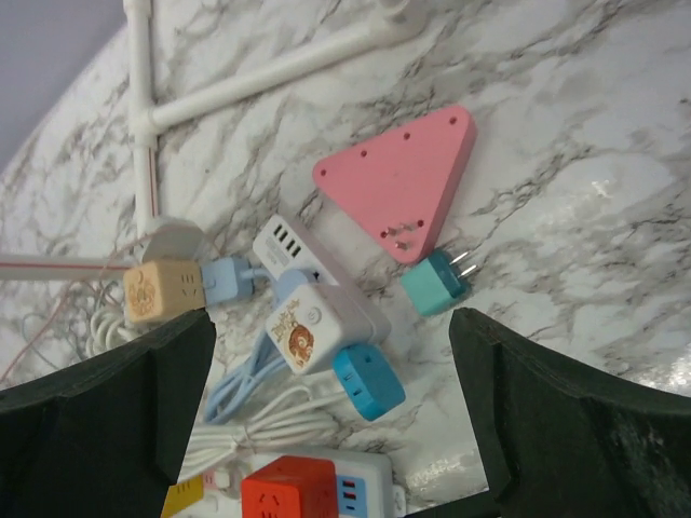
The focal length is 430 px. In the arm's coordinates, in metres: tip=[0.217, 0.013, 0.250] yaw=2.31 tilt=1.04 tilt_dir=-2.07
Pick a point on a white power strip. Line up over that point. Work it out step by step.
White power strip: pixel (284, 245)
Going straight down, the gripper lands at: (476, 305)
Gap right in the image ≈ -0.174 m
Gap up in the image ≈ 0.058 m
Image right, in the arm's axes = (cos(yaw), sin(yaw)) = (cos(2.31), sin(2.31)) = (-0.674, 0.739)
Image up, in the arm's axes = (-sin(yaw), cos(yaw)) = (-0.739, -0.674)
Move = gap right · image right + gap up · image up = -0.174 · (-0.674, 0.739) + 0.058 · (-0.739, -0.674) = (0.074, -0.168) m
Target = tip + move = (0.217, 0.013) + (0.074, -0.168) = (0.291, -0.155) m
Distance to move = √(0.074² + (-0.168)²) = 0.184 m
Already lined up (within 0.02 m)? 0.184 ≥ 0.02, so no
